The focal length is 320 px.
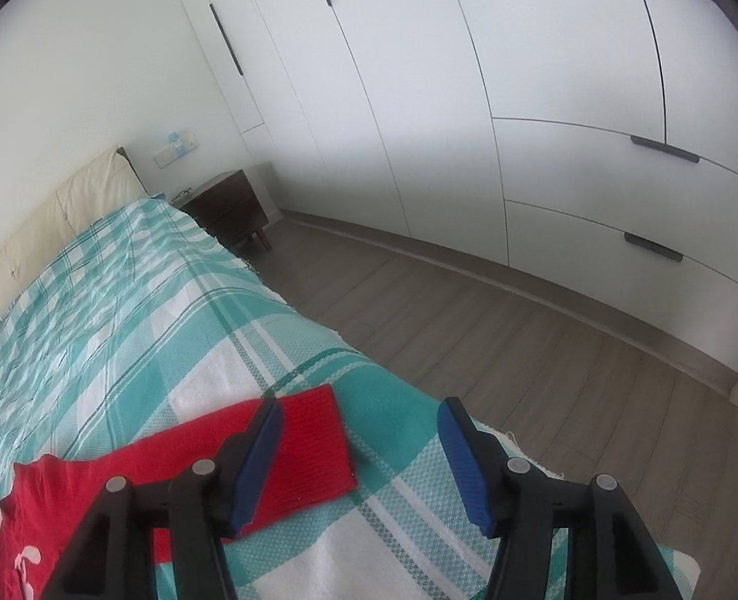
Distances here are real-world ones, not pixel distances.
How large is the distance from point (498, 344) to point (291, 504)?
0.73 metres

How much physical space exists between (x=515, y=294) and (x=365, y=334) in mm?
467

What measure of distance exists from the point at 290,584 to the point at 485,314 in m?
0.84

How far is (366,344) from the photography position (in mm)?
907

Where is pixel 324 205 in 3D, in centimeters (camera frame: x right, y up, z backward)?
(-20.3, 43.7, -141.5)

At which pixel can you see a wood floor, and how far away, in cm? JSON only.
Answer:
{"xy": [535, 370], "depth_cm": 67.9}

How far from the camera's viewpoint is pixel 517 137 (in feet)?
1.92

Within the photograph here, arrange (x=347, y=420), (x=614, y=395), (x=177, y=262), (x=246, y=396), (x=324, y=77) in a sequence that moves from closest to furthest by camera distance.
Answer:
(x=347, y=420) → (x=246, y=396) → (x=177, y=262) → (x=614, y=395) → (x=324, y=77)

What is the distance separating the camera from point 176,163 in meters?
1.39

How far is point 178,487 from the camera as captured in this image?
0.194 feet

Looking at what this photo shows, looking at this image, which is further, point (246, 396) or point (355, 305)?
point (355, 305)

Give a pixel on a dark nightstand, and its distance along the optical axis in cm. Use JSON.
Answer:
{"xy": [231, 210], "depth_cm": 138.4}

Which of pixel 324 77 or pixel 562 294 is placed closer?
pixel 562 294

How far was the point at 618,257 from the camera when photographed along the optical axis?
0.56m

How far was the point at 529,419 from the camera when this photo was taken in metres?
0.60

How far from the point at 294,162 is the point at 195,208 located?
1.650 feet

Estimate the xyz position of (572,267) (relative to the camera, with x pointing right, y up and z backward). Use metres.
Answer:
(0.513, 0.091, -0.680)

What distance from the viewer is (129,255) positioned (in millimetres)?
784

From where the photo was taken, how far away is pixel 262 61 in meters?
1.00
